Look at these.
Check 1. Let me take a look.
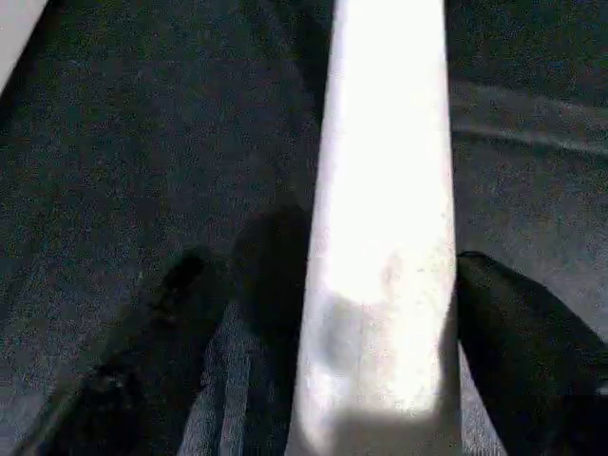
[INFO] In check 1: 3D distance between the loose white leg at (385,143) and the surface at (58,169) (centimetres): 14.6
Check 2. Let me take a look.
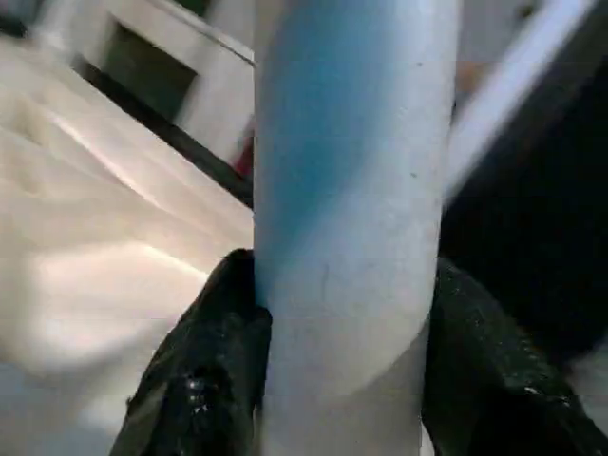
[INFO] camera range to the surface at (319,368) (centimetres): 7.9
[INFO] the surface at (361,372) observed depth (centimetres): 7.9
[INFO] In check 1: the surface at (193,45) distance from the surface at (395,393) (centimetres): 17.5
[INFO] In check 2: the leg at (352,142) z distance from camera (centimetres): 7.3
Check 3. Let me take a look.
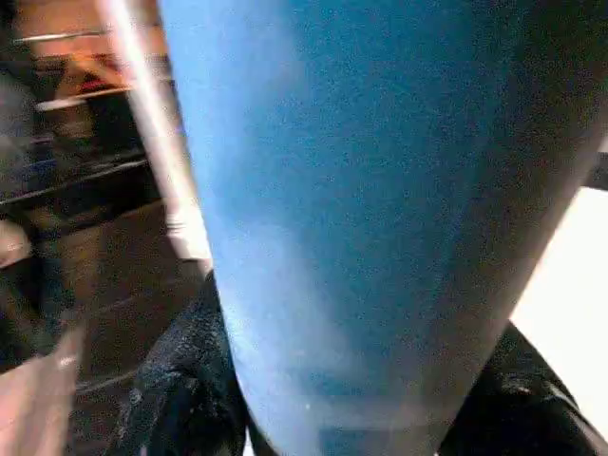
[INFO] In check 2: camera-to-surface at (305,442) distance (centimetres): 8.0
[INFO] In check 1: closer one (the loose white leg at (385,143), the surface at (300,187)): loose white leg at (385,143)
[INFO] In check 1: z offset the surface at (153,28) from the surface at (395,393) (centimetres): 10.7
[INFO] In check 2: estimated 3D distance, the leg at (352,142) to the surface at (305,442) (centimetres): 6.4
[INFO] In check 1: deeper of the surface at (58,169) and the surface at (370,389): surface at (58,169)
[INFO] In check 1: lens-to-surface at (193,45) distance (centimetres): 17.8
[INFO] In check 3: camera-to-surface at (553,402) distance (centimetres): 6.2
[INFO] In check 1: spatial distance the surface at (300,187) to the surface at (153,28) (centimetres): 10.9
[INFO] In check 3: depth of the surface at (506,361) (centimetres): 6.9
